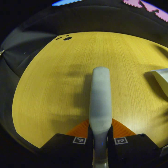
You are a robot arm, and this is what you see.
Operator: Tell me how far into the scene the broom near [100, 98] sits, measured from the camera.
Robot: The broom near [100, 98] lies at roughly 11.3cm from the camera.
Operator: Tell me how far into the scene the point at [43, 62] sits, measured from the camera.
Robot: The point at [43, 62] lies at roughly 29.1cm from the camera.
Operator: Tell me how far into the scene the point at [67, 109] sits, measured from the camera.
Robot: The point at [67, 109] lies at roughly 17.2cm from the camera.
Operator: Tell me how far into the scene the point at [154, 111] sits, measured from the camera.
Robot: The point at [154, 111] lies at roughly 11.9cm from the camera.
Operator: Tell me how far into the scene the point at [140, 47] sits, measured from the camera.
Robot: The point at [140, 47] lies at roughly 25.9cm from the camera.
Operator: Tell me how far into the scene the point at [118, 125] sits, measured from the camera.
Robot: The point at [118, 125] lies at roughly 9.4cm from the camera.
